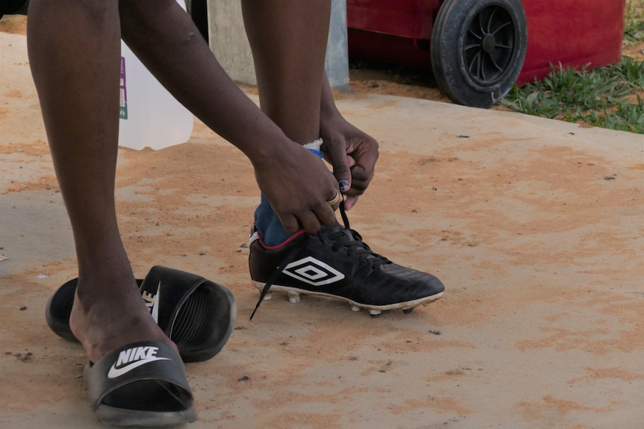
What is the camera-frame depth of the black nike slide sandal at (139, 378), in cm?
454.4
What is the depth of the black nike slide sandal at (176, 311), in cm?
469.9
